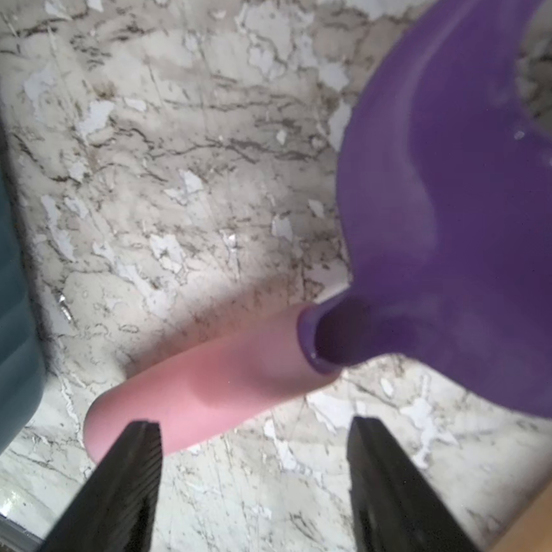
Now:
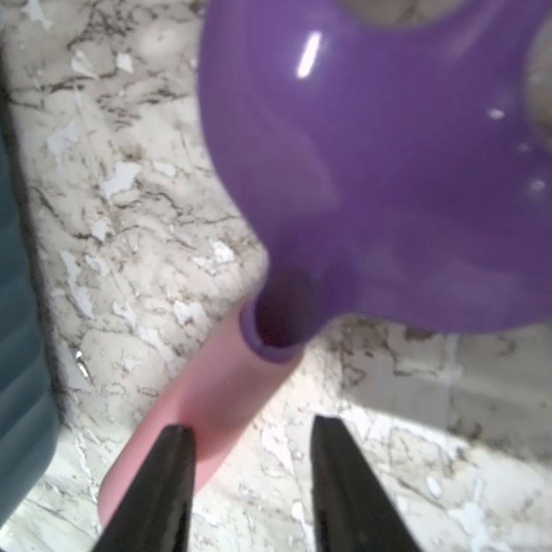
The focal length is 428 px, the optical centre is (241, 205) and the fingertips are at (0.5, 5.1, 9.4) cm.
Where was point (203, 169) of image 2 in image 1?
[172, 101]
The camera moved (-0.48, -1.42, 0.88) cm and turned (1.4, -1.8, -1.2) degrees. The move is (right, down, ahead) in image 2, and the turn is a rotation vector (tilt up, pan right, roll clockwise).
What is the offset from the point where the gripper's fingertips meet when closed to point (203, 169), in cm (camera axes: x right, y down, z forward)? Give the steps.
Same point in image 1: (172, 101)
Lens distortion: small, but non-square pixels can throw off triangulation
Estimated depth ~ 9.9 cm
Right of the camera = (x - centre x) * depth / focal length = (203 - 241) * 9.9 / 428 = -0.9 cm
Down from the camera = (y - centre y) * depth / focal length = (169 - 205) * 9.9 / 428 = -0.8 cm
Offset = (right, down, depth) - fingertips = (-0.9, -0.8, 9.9) - (0.5, 5.1, 9.4) = (-1.4, -5.9, 0.5) cm
Is that point where the fingertips would close? no
